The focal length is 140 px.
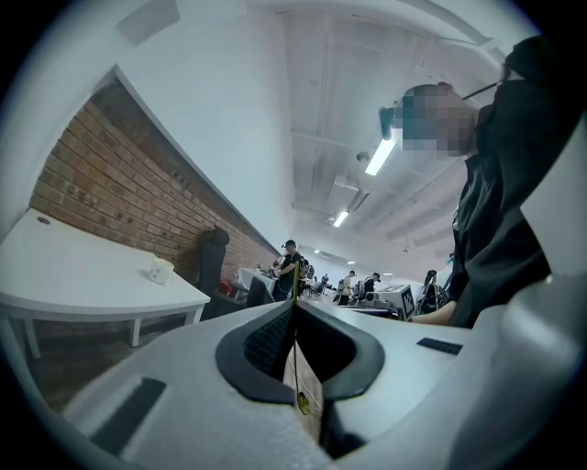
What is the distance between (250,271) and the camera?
2.338 metres

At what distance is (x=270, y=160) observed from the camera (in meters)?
1.800

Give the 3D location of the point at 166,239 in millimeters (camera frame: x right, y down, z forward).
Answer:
(-969, 53, 839)

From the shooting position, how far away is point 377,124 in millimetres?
1498

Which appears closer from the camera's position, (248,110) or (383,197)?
(248,110)

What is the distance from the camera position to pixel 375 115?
138.8 cm

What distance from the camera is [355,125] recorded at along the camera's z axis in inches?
64.59

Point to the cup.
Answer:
(160, 270)

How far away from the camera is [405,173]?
208.3 centimetres

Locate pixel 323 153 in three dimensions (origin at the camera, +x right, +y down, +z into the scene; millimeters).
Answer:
(553, -1461, 2348)

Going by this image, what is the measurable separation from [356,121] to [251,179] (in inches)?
67.07

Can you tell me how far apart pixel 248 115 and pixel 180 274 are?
1.591m

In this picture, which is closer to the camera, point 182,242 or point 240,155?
point 182,242

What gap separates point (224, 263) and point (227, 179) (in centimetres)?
115.9

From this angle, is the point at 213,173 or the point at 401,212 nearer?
the point at 213,173

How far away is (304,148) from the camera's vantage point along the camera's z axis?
236.1 centimetres

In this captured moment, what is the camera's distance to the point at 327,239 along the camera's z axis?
15.538 feet

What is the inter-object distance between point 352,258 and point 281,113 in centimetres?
439.6
